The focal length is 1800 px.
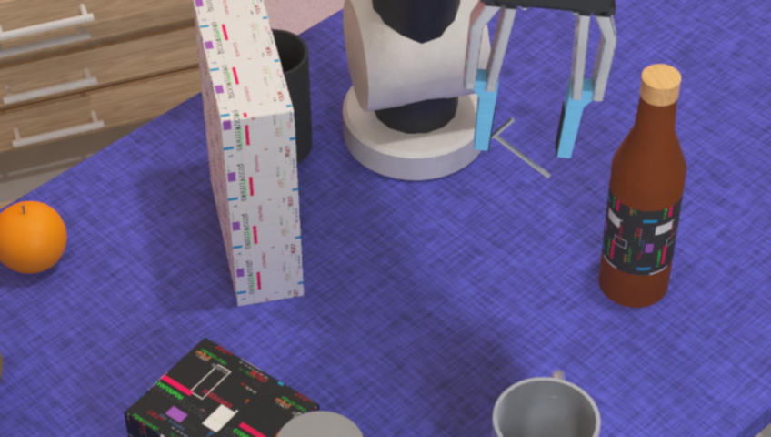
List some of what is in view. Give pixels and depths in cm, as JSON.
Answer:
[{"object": "box", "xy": [250, 148], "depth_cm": 140.3}, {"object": "hex key", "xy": [495, 136], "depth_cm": 128.2}]

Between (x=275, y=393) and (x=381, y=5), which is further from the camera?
(x=381, y=5)

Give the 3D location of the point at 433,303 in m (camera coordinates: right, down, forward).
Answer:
(0.041, 0.072, 1.528)

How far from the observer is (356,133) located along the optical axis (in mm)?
1629

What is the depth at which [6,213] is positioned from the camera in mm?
1529

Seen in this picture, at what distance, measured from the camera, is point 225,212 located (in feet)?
4.887

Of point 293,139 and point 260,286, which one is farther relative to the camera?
point 260,286

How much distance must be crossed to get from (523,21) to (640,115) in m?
0.415

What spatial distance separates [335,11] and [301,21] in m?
0.065

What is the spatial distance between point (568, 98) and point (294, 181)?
0.912 feet

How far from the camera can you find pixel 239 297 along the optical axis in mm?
1518

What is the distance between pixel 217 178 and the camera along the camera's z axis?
1.528 meters

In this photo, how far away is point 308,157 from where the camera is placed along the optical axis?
1.656 metres

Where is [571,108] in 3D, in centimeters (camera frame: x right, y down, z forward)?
(13.0, -7.7, 125.8)

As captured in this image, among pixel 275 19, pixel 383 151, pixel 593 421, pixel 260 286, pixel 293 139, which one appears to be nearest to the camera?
pixel 593 421

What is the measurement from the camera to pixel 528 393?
1.334 meters

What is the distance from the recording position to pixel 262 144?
1.402m

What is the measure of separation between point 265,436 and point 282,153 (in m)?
0.231
